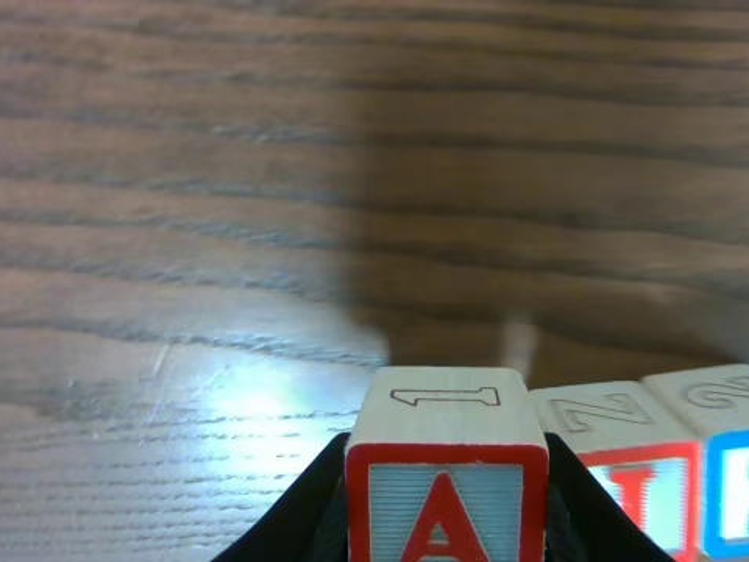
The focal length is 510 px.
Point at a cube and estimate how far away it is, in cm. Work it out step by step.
Position in the image: (447, 453)
Endpoints: (345, 464), (548, 464)
Span in the image = 548 - 345 = 203 px
Actual span ≈ 3.0 cm
Distance from the camera = focal length * actual span / span in the image = 510 * 3.0 / 203 = 7.5 cm
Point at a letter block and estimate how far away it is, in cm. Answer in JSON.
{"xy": [634, 445], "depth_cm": 10.0}
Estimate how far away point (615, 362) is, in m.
0.127
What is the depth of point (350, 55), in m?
0.108
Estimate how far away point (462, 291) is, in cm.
12.1
